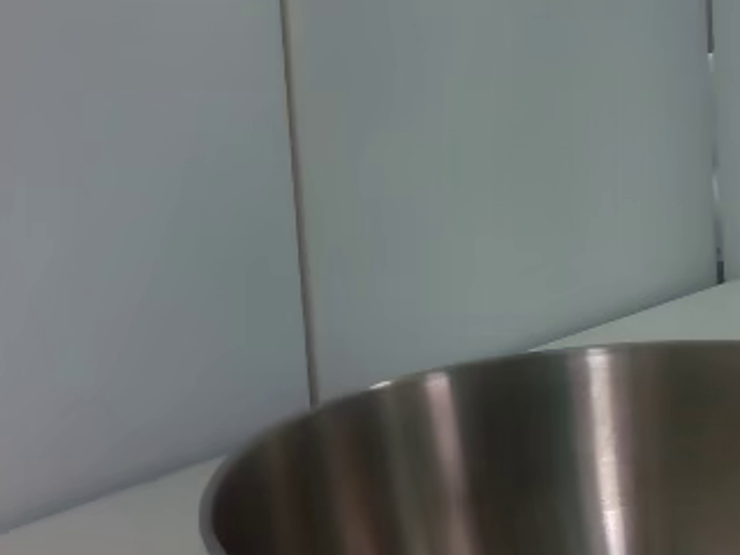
When pixel (685,38) and pixel (278,544) are compared by distance to the camera, the closer is pixel (278,544).
When pixel (160,549) and pixel (648,405) are compared by distance to the camera, the closer is pixel (648,405).
When pixel (706,84) and pixel (49,232) are compared by distance to the camera, the closer is pixel (49,232).
Looking through the camera, pixel (336,262) is about 0.70 metres away.
Measured in 3D, the distance from pixel (336,262) to pixel (160,549) is 0.21 metres.
